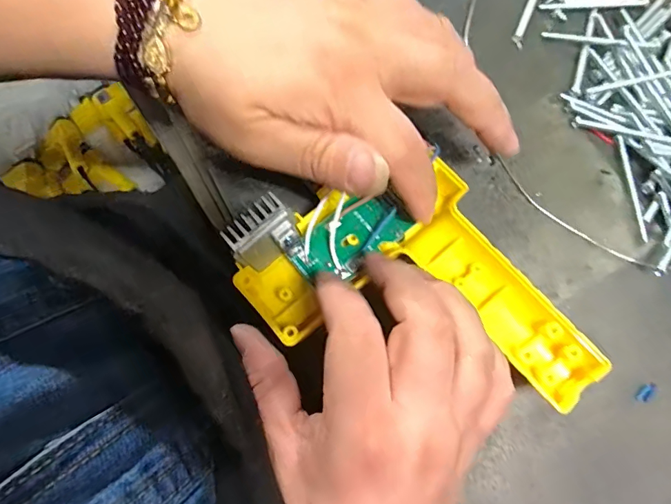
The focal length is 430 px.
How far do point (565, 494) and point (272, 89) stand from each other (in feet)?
0.752

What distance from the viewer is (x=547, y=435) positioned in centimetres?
21.3

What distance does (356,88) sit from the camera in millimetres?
161

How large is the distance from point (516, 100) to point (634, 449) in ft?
0.638

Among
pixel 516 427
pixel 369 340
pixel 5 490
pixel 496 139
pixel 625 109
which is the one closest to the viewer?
pixel 5 490

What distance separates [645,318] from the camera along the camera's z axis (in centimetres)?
22.7

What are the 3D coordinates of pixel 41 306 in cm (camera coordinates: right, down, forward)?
(-9.4, 1.8, 13.7)

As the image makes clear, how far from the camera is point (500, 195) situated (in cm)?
23.3

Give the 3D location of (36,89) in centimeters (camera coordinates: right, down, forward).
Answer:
(-70.3, -38.2, 100.7)

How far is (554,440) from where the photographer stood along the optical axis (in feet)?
0.698

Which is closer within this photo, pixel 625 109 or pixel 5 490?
pixel 5 490

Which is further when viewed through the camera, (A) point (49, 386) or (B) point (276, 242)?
(B) point (276, 242)

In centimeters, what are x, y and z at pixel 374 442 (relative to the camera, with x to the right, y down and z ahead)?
(1.3, 6.5, 14.6)

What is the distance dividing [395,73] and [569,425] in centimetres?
18.8

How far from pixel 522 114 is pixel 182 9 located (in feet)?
0.608

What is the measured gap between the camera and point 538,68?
0.256m

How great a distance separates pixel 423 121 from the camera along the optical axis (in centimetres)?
24.1

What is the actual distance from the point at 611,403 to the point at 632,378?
0.017 meters

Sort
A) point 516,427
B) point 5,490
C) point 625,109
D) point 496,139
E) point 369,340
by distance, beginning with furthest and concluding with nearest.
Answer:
point 625,109
point 516,427
point 496,139
point 369,340
point 5,490

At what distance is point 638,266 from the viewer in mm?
228

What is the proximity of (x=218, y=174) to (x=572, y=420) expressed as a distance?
22.8 centimetres

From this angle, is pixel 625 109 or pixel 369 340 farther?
pixel 625 109

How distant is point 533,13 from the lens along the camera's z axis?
262 mm
